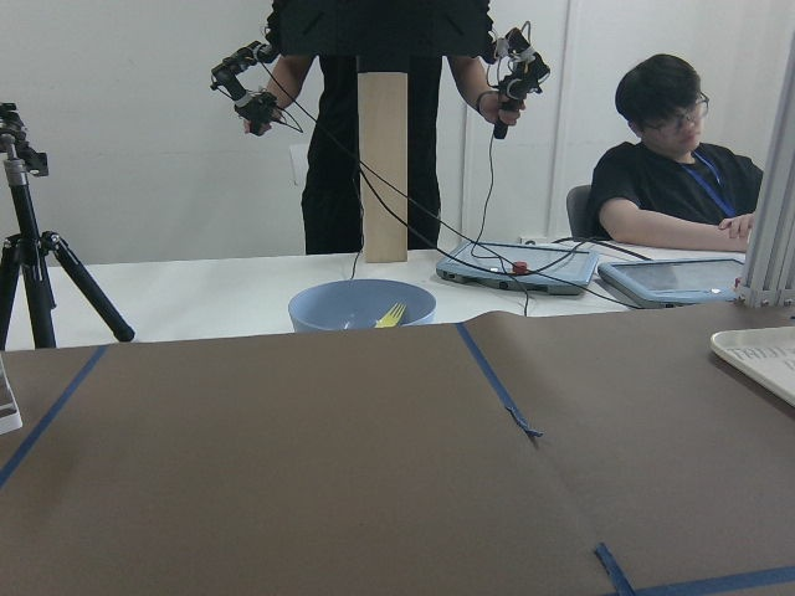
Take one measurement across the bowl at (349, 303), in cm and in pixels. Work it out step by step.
Physical size: about 19.7 cm
Edge pixels: (288, 308), (434, 299)
Apparent size = sqrt((434 - 288)^2 + (308 - 299)^2) = 146 px
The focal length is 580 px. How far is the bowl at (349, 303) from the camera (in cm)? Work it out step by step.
Distance from the camera = focal length * physical size / apparent size = 580 * 19.7 / 146 = 78.3 cm
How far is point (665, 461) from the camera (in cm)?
43.4
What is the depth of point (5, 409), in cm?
48.7
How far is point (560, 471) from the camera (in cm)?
42.4
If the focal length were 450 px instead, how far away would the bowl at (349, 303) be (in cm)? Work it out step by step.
Distance from the camera = focal length * physical size / apparent size = 450 * 19.7 / 146 = 60.7 cm
